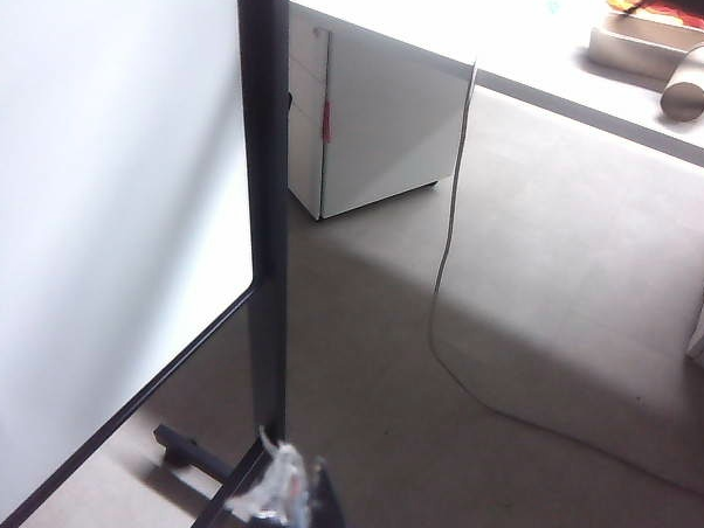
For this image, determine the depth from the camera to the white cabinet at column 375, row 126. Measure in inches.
approx. 58.6 inches
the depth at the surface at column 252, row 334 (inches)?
approx. 24.8 inches
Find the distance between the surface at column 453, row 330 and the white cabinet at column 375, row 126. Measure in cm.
approx. 60.1 centimeters
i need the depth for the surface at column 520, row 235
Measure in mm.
approx. 1711 millimeters
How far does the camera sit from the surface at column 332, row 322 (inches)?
approx. 54.8 inches
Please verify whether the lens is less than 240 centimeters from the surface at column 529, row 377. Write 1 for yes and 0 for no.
1
